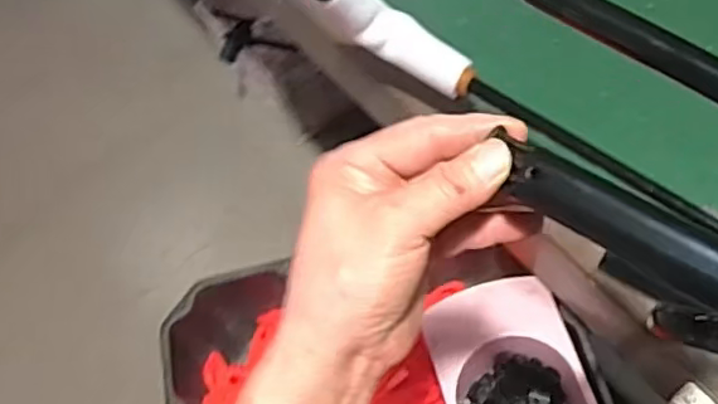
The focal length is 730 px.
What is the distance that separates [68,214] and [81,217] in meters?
0.028

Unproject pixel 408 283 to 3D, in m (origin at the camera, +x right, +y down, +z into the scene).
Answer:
(0.022, 0.034, 0.300)

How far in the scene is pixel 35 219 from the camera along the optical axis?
190.9 centimetres

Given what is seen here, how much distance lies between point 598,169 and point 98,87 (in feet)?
5.144

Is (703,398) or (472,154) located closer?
(472,154)

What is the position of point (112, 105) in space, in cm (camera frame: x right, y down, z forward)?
(-58.9, -23.1, 193.6)

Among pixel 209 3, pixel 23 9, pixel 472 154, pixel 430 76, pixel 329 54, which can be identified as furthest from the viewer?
pixel 23 9

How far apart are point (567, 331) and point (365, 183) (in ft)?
1.629

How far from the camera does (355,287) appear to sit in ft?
0.954

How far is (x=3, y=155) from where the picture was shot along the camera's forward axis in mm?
1898

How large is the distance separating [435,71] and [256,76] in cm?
113.5

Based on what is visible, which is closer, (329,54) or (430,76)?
(430,76)

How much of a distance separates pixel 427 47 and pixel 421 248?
0.473 m

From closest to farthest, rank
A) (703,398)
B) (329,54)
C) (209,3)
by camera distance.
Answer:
(703,398) → (329,54) → (209,3)

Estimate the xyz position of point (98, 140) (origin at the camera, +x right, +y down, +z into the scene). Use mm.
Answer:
(-625, -145, 1940)

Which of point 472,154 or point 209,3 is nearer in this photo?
point 472,154

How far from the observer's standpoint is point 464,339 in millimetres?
767

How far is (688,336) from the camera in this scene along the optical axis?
32.0 centimetres

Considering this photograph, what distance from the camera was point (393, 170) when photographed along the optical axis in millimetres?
321

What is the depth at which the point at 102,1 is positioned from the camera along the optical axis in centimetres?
204.8

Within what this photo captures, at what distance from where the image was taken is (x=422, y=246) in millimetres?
297

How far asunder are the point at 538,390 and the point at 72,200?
4.831 ft

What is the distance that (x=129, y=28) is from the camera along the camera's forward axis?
6.533ft
